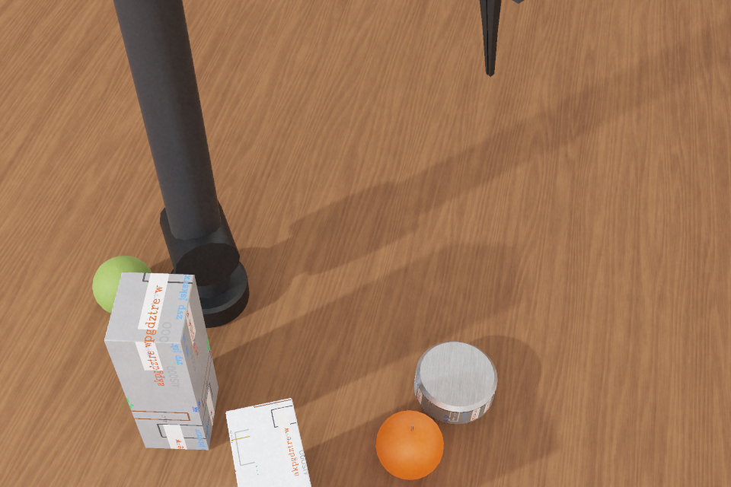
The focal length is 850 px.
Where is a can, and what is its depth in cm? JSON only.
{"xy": [455, 382], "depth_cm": 87.8}
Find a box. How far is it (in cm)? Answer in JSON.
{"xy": [164, 359], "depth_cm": 72.7}
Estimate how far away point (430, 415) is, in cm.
88.6
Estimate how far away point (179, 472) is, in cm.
84.5
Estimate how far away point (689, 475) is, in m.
0.86
